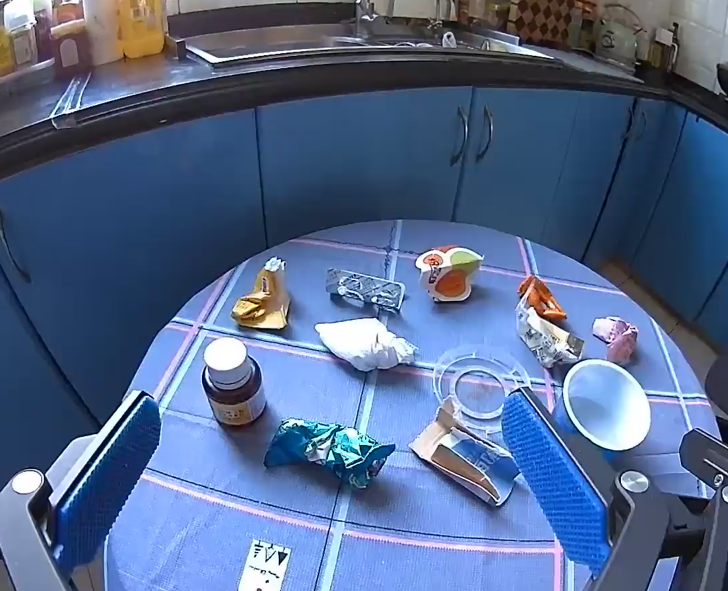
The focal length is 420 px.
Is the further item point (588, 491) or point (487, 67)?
point (487, 67)

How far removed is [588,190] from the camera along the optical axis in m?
1.039

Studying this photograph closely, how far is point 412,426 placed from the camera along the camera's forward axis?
12.26 inches

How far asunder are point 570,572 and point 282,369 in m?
0.285

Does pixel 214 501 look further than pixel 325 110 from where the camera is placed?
No

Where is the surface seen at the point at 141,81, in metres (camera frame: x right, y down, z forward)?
(-0.272, -0.265, 0.411)

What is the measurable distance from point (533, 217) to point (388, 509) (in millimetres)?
859

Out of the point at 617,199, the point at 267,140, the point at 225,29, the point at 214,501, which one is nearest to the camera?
the point at 214,501

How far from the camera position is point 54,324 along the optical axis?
1.486ft

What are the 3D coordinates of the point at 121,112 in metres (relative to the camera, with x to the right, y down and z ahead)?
(-0.259, -0.198, 0.362)

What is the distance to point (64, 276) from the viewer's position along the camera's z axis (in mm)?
428

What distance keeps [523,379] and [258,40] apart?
2.869 feet

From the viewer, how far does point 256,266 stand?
439mm

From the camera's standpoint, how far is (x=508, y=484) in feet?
0.899

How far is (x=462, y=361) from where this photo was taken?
0.362m

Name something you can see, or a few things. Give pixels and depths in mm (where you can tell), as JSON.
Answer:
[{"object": "pink wrapper", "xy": [617, 335], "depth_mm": 361}, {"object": "yellow wrapper", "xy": [262, 299], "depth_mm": 381}, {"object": "blister pack", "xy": [366, 286], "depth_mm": 389}, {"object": "teal foil wrapper", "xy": [327, 448], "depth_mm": 265}, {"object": "clear plastic lid", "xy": [479, 381]}, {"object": "white card", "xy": [265, 572], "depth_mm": 218}]

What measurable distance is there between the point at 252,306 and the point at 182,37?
74.1 centimetres

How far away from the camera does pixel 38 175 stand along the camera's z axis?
0.339 m
